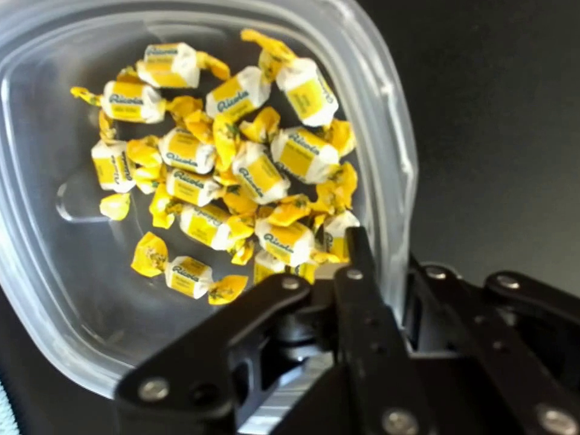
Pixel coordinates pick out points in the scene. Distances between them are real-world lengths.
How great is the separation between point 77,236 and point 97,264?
0.017 metres

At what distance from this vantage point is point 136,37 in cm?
18.4

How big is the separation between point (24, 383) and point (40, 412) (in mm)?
27

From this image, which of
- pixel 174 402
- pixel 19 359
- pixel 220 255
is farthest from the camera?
pixel 19 359

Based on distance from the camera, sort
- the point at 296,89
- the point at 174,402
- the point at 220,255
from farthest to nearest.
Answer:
the point at 220,255 → the point at 296,89 → the point at 174,402

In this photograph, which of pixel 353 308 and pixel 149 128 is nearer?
pixel 353 308

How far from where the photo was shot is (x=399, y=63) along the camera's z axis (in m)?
0.177

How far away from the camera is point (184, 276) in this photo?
0.205m

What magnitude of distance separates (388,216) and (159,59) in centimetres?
10.6

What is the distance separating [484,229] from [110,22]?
0.593 ft

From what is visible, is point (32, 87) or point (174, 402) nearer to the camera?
point (174, 402)

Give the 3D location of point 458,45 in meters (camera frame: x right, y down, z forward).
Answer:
(0.064, -0.066, 0.169)

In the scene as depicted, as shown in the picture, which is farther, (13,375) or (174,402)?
(13,375)

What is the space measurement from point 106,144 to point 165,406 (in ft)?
0.466

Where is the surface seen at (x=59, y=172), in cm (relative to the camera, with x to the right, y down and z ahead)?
(-10.9, -2.1, 21.0)

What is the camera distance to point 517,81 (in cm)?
16.9

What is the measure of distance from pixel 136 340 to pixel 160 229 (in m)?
0.063

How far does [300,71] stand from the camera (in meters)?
0.157

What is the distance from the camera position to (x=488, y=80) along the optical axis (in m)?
0.172

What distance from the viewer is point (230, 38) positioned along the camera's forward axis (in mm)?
176

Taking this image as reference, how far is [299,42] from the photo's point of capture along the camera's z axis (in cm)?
16.3

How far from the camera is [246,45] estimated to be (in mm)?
175

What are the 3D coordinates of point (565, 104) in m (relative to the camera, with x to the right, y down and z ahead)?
(0.105, -0.043, 0.169)
